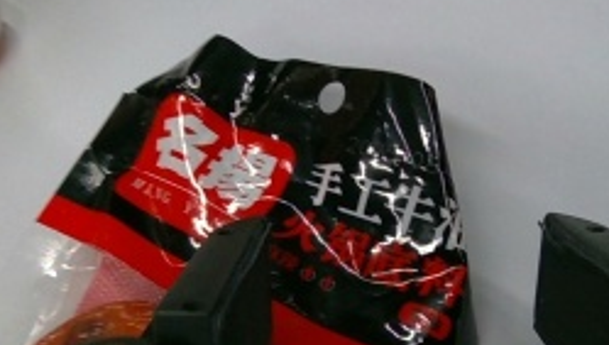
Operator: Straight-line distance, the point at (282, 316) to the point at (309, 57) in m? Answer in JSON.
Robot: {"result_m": 0.088}
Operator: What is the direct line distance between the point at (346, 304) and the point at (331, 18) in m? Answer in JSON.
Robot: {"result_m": 0.102}
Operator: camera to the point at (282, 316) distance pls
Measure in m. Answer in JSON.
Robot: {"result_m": 0.111}
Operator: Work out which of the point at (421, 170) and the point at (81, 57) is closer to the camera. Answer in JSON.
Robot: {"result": "point at (421, 170)"}
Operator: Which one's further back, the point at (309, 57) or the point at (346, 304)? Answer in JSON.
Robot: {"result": "point at (309, 57)"}
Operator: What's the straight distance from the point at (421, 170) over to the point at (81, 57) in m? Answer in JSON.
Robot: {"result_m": 0.135}
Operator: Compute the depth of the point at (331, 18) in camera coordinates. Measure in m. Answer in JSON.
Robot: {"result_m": 0.176}
